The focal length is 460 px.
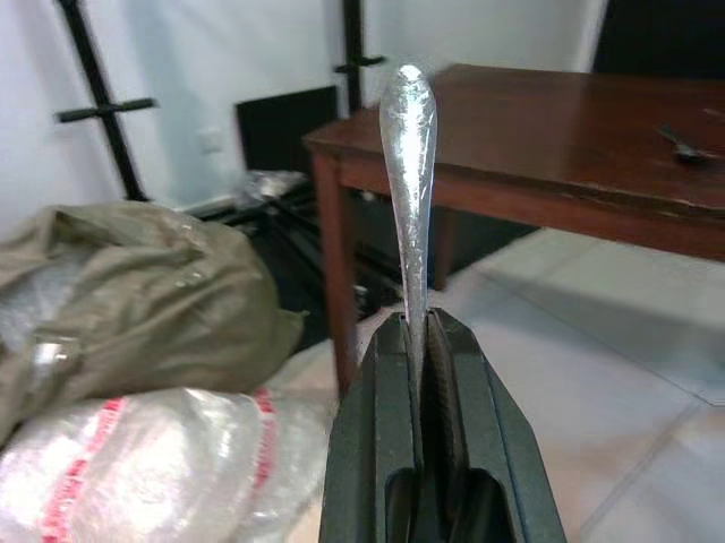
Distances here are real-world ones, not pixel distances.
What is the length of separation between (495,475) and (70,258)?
1040 mm

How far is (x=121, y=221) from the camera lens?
97.5 cm

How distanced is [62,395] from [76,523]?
21.5cm

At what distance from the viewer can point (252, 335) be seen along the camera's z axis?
948 millimetres

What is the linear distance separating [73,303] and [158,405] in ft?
0.902

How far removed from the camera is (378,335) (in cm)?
9.2

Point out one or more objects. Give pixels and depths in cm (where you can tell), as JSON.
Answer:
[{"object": "small utensil", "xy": [680, 143], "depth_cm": 55.5}, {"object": "dark wooden table", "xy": [545, 123]}]

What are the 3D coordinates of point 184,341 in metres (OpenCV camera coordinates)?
(-0.323, 0.137, 0.829)

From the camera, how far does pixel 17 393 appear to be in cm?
74.3

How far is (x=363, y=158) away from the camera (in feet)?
2.053

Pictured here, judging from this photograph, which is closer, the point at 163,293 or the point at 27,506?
the point at 27,506

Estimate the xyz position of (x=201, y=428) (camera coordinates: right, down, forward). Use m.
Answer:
(-0.252, 0.253, 0.713)

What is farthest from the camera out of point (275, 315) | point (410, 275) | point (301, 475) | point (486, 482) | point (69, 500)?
point (275, 315)

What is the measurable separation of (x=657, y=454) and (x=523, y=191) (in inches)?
29.62

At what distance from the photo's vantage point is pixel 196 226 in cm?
97.9

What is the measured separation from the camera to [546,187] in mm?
510

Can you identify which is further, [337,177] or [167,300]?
[167,300]

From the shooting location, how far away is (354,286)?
0.786 metres
